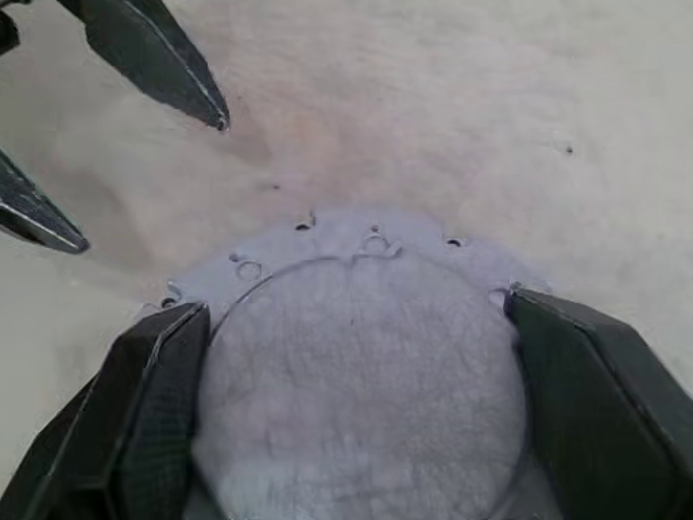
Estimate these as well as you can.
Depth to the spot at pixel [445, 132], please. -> Somewhere near 19.1 cm.
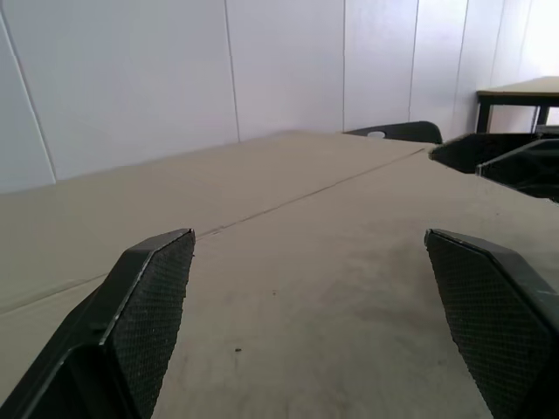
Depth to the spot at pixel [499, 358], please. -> Somewhere near 7.0 cm.
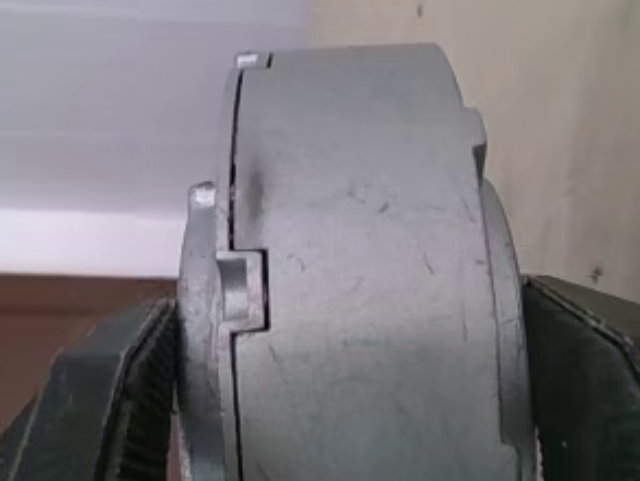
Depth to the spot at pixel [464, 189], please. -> Somewhere near 10.0 cm.
